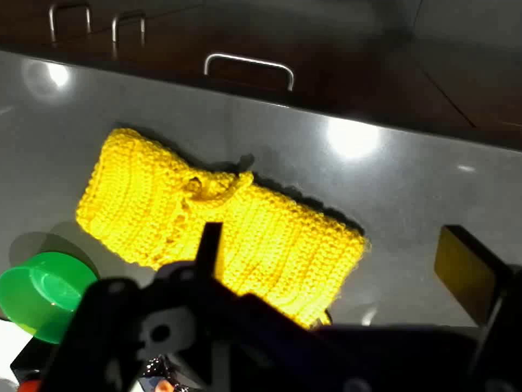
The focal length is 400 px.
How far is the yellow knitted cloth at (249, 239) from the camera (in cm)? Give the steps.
Actual size ≈ 27.3 cm
Edge pixels: (90, 180), (347, 275)
Size in the image = √((347 - 90)² + (275 - 180)²) = 274 px
Depth = focal length · actual size / size in the image = 400 · 27.3 / 274 = 39.9 cm
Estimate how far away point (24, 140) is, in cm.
41.3
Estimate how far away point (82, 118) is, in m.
0.390
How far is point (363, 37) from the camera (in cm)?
101.2
